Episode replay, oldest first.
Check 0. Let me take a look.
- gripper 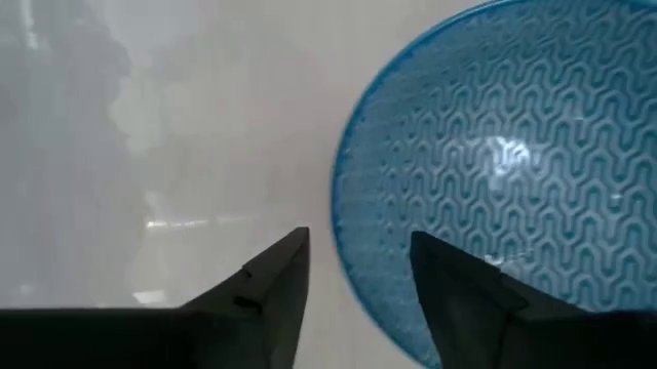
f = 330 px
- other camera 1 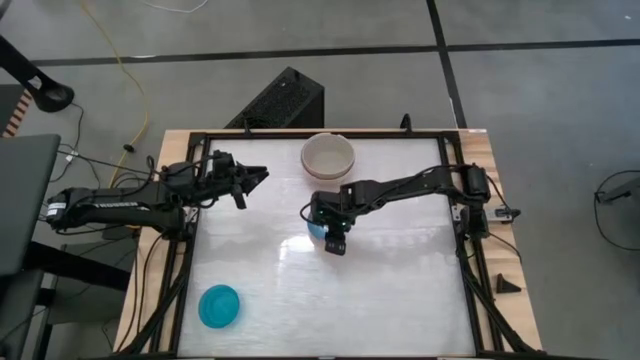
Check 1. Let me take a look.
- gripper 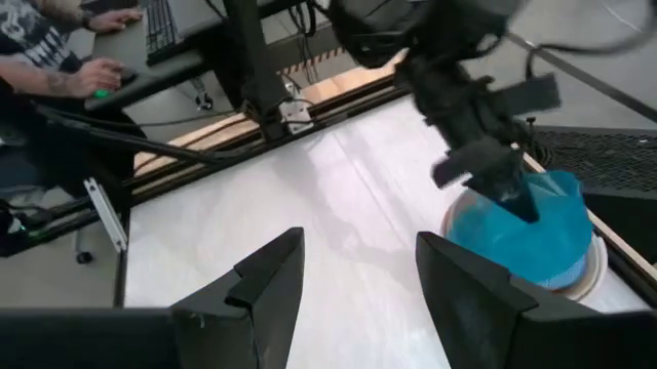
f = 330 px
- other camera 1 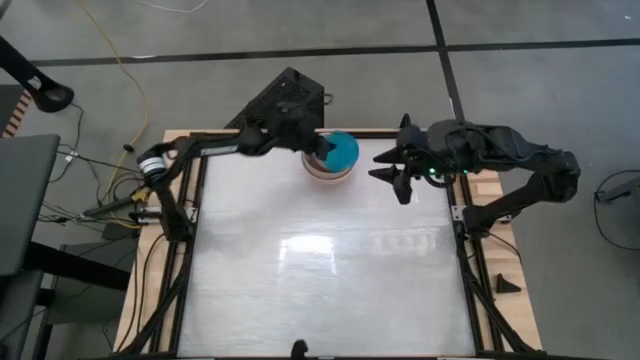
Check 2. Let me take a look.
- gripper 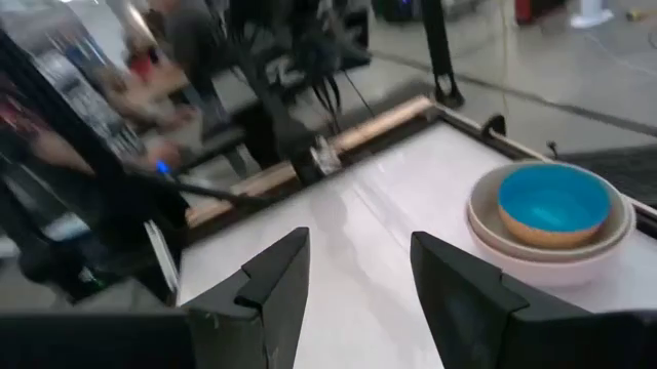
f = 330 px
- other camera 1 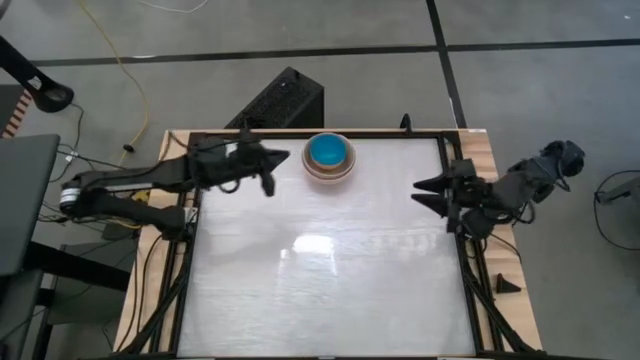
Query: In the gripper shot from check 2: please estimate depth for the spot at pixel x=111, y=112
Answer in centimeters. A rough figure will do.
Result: 136
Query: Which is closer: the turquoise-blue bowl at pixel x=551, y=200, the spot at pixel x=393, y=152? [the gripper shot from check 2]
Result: turquoise-blue bowl at pixel x=551, y=200
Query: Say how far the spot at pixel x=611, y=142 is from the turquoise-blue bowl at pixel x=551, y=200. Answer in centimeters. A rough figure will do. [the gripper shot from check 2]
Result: 203
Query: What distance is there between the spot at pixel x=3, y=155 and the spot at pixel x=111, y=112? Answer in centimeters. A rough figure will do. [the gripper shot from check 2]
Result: 60
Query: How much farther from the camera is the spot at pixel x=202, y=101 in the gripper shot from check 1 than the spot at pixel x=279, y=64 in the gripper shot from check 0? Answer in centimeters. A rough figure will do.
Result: 233
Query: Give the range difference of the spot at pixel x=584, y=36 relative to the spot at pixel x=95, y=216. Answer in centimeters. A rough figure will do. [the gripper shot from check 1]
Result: 160
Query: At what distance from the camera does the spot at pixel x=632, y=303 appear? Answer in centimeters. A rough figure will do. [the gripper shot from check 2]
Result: 39
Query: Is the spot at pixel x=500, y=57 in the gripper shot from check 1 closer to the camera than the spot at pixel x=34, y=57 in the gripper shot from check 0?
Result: no
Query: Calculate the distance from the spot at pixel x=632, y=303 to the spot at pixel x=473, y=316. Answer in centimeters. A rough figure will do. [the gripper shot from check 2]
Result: 48
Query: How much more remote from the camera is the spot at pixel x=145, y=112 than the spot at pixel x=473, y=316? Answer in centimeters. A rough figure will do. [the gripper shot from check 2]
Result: 156
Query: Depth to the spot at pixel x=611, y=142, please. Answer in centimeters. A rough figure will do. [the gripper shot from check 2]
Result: 194
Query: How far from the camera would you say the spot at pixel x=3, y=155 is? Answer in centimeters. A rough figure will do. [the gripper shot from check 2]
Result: 81
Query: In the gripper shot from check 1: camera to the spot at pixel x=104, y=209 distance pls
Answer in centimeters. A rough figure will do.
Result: 67
